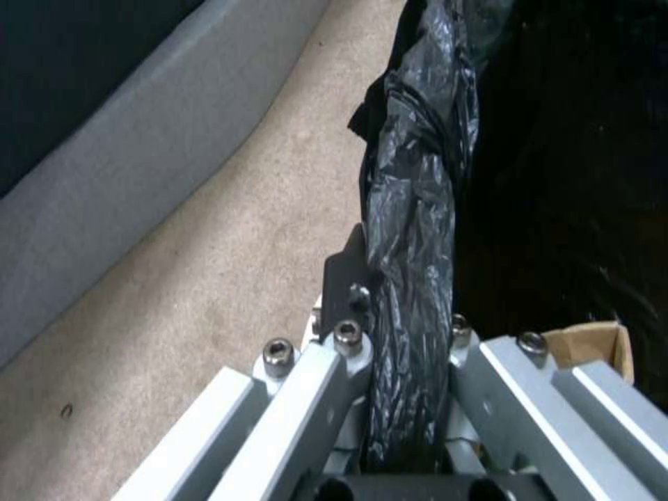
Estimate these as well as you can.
Prompt: How far away from the viewer does the surface at (192, 257) sit in cm?
Response: Depth: 53.1 cm.

Prompt: Depth estimate for the surface at (101, 287), please. Give it in cm.
Response: 54.4 cm, roughly.

Prompt: Does the surface at (232, 200) or the surface at (284, 322) sit farther from the camera?
Response: The surface at (232, 200) is deeper.

Prompt: From where the camera stands, is the surface at (189, 195) or the surface at (120, 132) closer?
Response: Should be the surface at (120, 132).

Prompt: From the camera, how far is the surface at (40, 336) in cm?
Response: It's roughly 52.3 cm from the lens.

Prompt: What is the direct line distance between the surface at (284, 322) and the surface at (101, 287) in cm?
Response: roughly 33.0 cm

